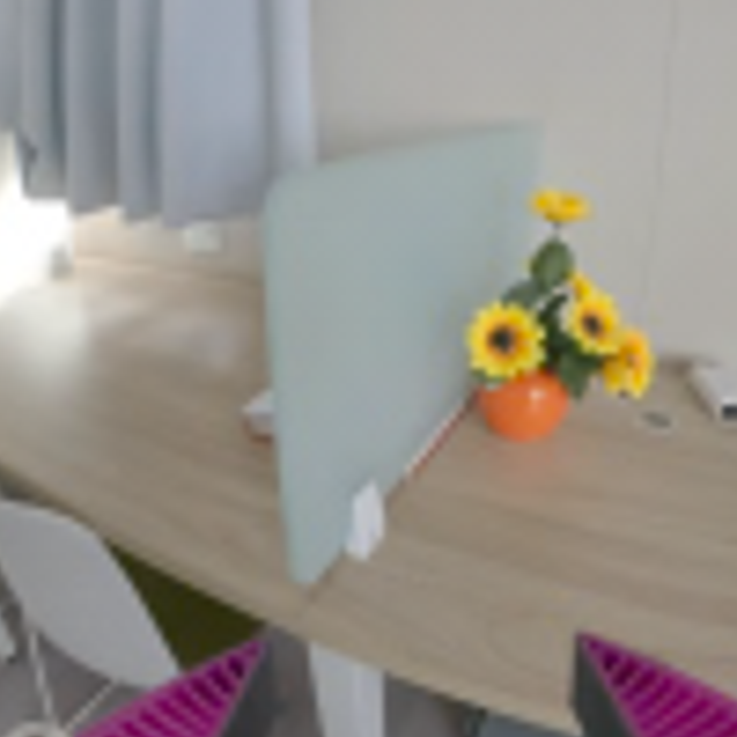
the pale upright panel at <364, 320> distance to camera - 493 mm.
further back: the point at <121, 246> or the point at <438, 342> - The point at <121, 246>.
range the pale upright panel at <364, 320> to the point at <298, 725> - 1129 mm.
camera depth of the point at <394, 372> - 566 mm.
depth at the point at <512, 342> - 589 mm.
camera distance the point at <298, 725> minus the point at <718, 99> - 558 mm.
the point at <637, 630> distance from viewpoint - 459 mm.
